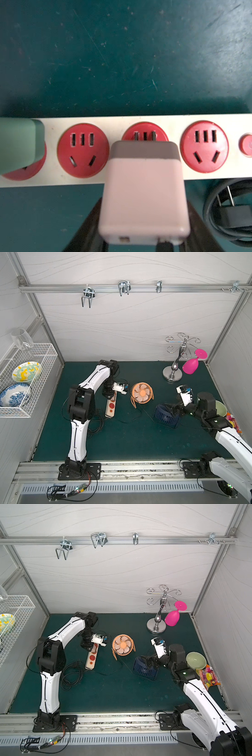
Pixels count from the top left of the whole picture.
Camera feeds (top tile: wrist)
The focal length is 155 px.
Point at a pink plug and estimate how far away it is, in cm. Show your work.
Pixel: (142, 188)
Edge pixels: (103, 192), (185, 193)
Span in pixels = √((185 - 103)² + (193 - 192)²) = 82 px
True span ≈ 4.0 cm
Distance = focal length × true span / span in pixels = 155 × 4.0 / 82 = 7.6 cm
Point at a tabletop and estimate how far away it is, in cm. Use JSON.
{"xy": [141, 45], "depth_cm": 11.6}
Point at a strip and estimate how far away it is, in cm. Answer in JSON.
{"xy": [237, 128], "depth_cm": 13.0}
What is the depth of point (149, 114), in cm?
14.1
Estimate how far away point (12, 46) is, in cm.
11.0
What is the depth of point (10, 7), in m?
0.100
